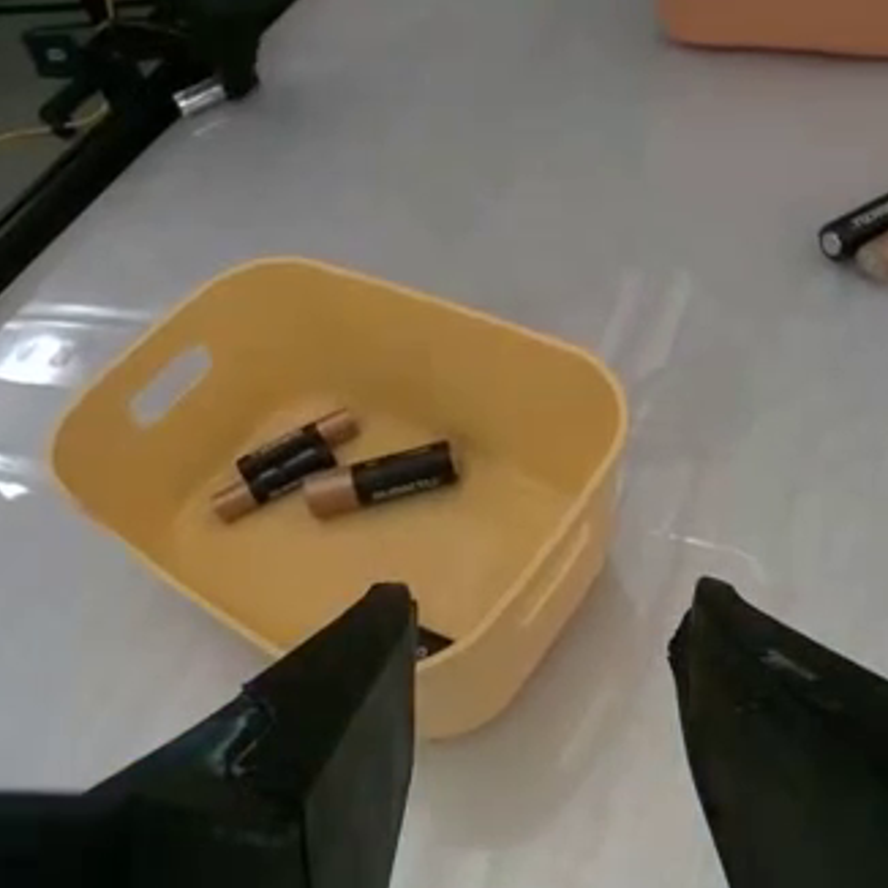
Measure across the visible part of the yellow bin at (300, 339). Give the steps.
Physical size ~ 11.5 cm
Edge pixels: (253, 643), (433, 297)
Size in pixels = sqrt((433 - 253)**2 + (643 - 297)**2) = 390 px
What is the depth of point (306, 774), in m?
0.062
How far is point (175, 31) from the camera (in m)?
0.517
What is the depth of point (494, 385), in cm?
25.8
